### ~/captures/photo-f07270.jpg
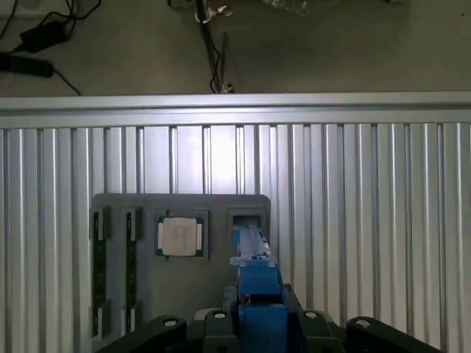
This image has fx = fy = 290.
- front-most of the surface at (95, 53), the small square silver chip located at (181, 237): The small square silver chip located at (181, 237)
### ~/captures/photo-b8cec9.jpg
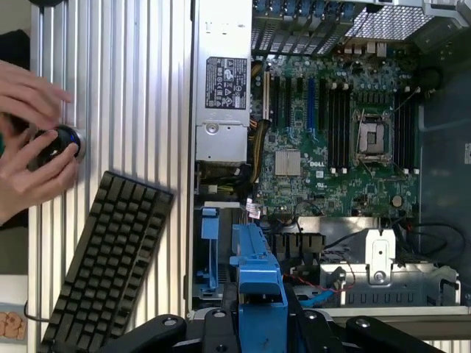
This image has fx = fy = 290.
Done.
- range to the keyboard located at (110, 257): 469 millimetres
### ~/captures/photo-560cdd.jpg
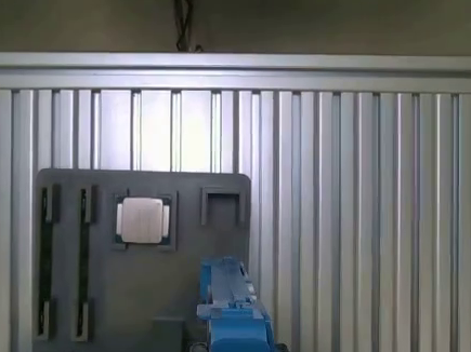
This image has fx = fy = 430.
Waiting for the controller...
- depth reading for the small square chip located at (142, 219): 389 millimetres
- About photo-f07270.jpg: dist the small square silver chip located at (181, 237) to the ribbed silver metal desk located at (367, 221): 217 millimetres
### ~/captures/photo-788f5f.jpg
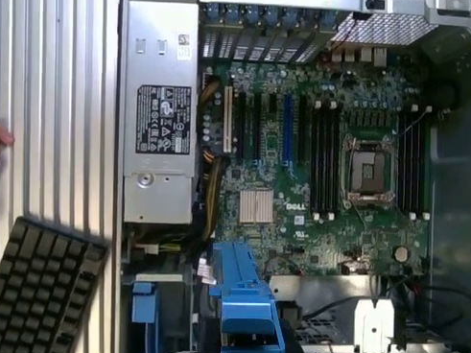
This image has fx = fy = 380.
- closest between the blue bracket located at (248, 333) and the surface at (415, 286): The blue bracket located at (248, 333)
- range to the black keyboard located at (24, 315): 452 millimetres
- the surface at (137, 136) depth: 347 millimetres
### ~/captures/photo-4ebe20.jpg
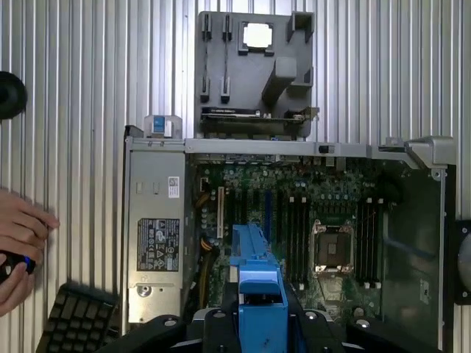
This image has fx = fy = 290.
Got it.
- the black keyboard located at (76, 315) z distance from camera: 473 millimetres
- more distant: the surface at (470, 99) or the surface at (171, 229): The surface at (470, 99)
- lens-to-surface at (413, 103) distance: 533 millimetres
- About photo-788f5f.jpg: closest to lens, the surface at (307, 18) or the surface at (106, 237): The surface at (307, 18)
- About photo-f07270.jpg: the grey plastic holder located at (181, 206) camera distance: 334 millimetres
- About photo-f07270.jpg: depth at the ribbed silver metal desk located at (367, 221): 341 millimetres
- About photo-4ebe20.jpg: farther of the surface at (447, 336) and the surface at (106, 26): The surface at (106, 26)
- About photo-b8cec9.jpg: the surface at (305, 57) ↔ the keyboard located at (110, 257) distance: 477 millimetres
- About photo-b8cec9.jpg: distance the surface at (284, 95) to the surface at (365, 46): 164 millimetres
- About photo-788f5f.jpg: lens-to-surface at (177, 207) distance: 351 millimetres
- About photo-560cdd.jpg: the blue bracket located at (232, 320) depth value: 118 millimetres
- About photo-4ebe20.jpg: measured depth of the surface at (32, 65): 507 millimetres
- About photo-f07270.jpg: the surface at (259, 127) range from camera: 343 millimetres
